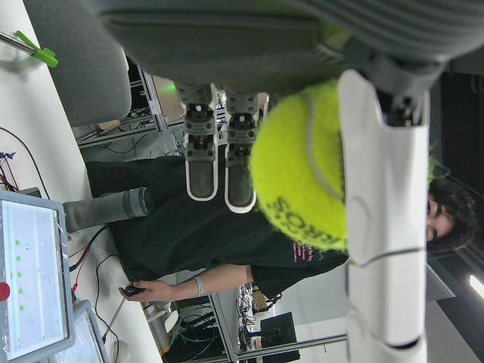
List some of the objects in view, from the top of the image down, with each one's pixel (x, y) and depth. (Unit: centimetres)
1. green-handled metal tool: [46, 55]; 87.8 cm
2. gray chair: [91, 82]; 117.9 cm
3. gray cylindrical bottle: [80, 215]; 91.3 cm
4. black monitor: [36, 311]; 62.9 cm

